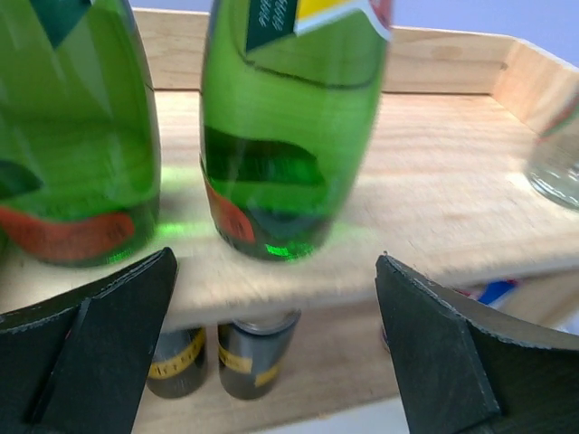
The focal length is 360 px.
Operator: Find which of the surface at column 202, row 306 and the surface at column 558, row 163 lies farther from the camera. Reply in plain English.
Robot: As for the surface at column 202, row 306 and the surface at column 558, row 163, the farther away is the surface at column 558, row 163.
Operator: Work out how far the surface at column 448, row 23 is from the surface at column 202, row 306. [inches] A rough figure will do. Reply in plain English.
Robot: The vector from the surface at column 448, row 23 to the surface at column 202, row 306 has a length of 19 inches.
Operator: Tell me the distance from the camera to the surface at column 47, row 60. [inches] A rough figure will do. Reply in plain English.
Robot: From the viewpoint of this photo, the surface at column 47, row 60 is 4 inches away.
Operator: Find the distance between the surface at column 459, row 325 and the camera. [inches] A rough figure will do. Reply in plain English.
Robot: The range from the camera to the surface at column 459, row 325 is 3 inches.
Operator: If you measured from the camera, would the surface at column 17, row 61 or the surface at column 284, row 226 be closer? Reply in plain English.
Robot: The nearer to the camera, of the surface at column 17, row 61 and the surface at column 284, row 226, is the surface at column 17, row 61.
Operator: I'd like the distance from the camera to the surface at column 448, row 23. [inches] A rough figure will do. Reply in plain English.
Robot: From the look of it, the surface at column 448, row 23 is 18 inches from the camera.
